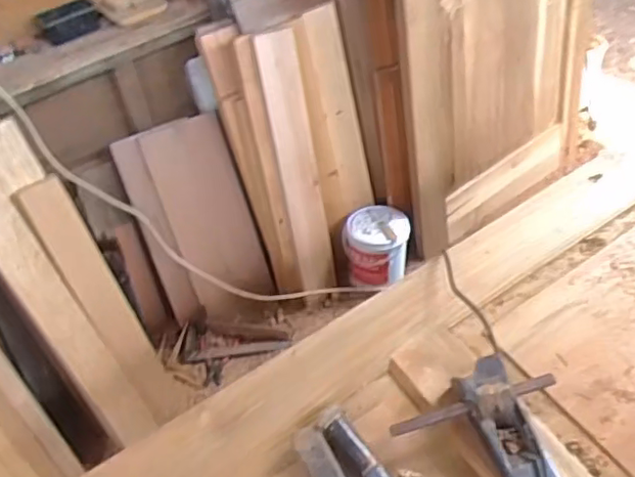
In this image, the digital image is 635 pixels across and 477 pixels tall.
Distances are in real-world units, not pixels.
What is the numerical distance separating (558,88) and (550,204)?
1028 mm

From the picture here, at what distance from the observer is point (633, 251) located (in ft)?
3.343

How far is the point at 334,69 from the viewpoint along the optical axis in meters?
1.665

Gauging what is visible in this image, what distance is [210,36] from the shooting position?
1.552 metres

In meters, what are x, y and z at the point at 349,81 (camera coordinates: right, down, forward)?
(0.089, -0.444, 1.714)

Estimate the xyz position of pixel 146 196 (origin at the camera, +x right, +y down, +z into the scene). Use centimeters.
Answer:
(-47.7, -11.9, 169.8)

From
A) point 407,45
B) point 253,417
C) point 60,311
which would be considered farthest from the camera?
point 407,45

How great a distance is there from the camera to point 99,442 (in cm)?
150.1

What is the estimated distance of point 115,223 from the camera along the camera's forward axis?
5.706 ft

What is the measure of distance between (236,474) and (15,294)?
754 millimetres

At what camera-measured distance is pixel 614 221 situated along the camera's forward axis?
3.487 ft

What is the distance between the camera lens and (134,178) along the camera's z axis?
5.538 ft

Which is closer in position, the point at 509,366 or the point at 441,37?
the point at 509,366

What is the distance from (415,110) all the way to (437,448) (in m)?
0.998

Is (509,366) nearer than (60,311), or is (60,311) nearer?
(509,366)

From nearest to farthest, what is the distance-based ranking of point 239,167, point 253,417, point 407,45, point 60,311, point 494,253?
point 253,417
point 494,253
point 60,311
point 407,45
point 239,167

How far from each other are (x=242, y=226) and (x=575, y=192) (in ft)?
3.146

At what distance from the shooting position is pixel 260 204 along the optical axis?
1.716 metres

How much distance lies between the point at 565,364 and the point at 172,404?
3.396ft

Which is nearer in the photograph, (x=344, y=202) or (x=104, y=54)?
(x=104, y=54)

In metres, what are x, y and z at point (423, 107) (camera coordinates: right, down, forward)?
(0.283, -0.348, 1.615)

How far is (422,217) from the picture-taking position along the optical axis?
5.924 ft

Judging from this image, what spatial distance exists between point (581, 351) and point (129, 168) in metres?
1.254
